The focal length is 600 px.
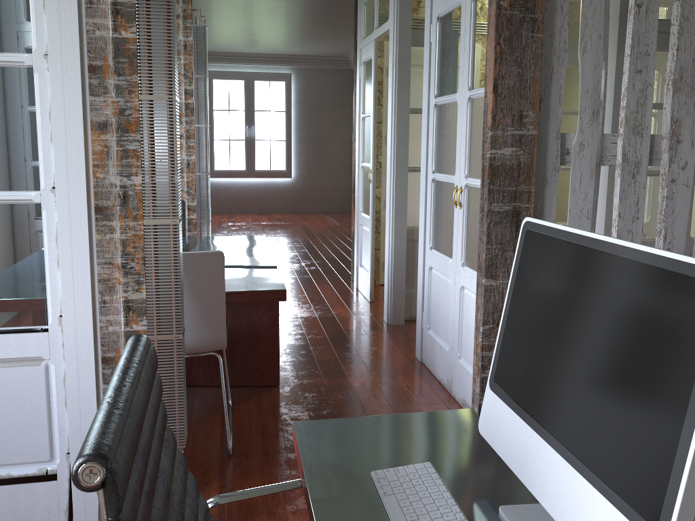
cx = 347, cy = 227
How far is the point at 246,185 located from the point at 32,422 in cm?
971

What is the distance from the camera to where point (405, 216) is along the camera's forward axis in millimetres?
4436

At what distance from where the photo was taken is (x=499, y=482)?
1.10m

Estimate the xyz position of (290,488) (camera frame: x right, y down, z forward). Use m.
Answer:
(-0.11, 0.51, 1.18)

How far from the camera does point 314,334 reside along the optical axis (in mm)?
4289

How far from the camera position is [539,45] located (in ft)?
6.78

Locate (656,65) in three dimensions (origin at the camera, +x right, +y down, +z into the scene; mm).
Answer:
(2475, -1293, 4810)

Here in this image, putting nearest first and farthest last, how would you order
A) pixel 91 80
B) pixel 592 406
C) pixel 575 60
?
pixel 592 406 < pixel 91 80 < pixel 575 60

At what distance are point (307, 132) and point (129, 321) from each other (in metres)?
9.90

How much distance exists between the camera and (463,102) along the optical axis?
3.02m

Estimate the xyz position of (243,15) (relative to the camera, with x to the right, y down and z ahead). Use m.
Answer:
(-1.36, -2.76, 7.84)

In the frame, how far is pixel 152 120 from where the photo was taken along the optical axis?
195cm

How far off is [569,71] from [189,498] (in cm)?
718

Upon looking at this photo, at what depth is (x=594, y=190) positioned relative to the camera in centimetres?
223

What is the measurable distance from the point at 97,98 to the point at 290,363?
2245 mm

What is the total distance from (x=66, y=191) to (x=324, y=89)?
10031mm

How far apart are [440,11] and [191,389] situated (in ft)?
8.20

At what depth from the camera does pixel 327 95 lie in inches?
459

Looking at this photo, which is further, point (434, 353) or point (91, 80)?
point (434, 353)

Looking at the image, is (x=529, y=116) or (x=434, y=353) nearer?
(x=529, y=116)

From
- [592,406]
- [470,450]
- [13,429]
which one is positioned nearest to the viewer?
[592,406]

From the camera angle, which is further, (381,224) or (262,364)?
(381,224)

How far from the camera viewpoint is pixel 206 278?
2.42m
